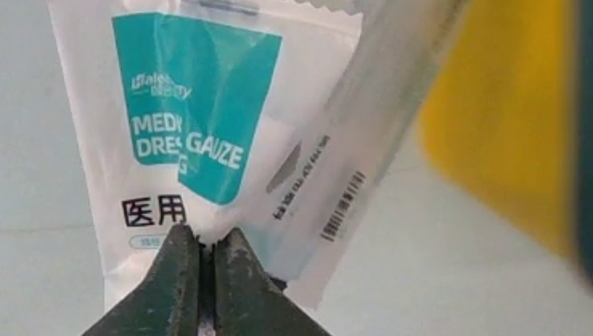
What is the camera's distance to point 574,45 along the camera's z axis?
0.151 metres

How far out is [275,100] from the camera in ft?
0.420

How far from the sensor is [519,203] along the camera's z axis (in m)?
0.199

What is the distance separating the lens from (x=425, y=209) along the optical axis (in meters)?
0.286

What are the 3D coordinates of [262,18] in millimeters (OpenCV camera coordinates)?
(-6, -27, 123)

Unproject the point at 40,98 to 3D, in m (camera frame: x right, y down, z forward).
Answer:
(-0.098, -0.026, 0.254)

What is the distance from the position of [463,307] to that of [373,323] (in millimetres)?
38

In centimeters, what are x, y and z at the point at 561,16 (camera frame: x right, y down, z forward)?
(6.0, -3.5, 16.6)

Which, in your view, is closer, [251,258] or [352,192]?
[251,258]

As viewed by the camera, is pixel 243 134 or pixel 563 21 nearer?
pixel 243 134

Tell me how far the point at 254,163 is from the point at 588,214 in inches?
2.99

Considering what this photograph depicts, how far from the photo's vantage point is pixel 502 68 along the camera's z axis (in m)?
0.203

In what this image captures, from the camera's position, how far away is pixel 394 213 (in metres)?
0.285

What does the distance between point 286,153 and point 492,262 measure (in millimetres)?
185

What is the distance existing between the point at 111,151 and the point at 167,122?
0.013 metres

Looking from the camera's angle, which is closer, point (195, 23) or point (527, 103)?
point (195, 23)

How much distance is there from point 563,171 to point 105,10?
109mm

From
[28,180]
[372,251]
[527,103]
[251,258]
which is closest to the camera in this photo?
[251,258]

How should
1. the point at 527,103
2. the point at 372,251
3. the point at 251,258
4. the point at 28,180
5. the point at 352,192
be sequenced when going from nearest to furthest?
the point at 251,258 → the point at 352,192 → the point at 527,103 → the point at 28,180 → the point at 372,251

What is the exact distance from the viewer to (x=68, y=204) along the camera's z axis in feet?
0.863

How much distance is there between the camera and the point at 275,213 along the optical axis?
14.1 cm

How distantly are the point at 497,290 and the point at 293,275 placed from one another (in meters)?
0.169

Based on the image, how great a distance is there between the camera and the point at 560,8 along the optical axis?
0.547ft
